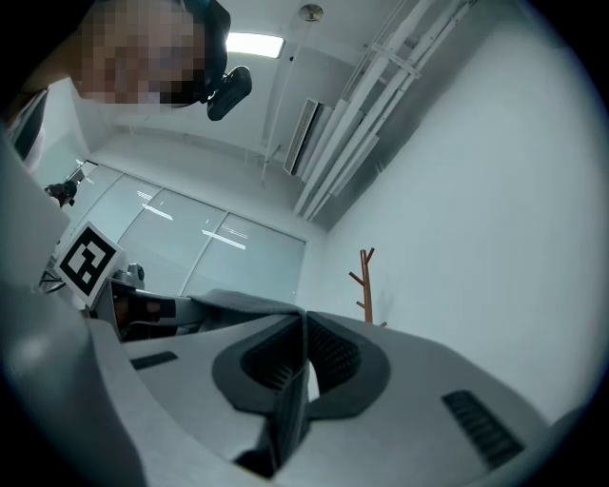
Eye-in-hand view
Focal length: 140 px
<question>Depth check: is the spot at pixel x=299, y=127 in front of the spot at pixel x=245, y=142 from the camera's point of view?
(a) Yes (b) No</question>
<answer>a</answer>
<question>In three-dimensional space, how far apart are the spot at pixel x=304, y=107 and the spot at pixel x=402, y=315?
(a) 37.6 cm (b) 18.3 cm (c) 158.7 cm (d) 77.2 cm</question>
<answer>c</answer>
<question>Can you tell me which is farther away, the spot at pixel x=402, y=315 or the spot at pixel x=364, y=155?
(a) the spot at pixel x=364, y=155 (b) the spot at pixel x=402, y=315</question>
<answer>a</answer>
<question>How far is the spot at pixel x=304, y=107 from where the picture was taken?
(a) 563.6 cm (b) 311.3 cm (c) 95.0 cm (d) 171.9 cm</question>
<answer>c</answer>
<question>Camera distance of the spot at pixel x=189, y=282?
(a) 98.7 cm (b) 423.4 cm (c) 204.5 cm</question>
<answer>a</answer>
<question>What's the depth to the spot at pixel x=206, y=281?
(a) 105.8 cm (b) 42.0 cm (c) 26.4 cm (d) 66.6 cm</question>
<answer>a</answer>
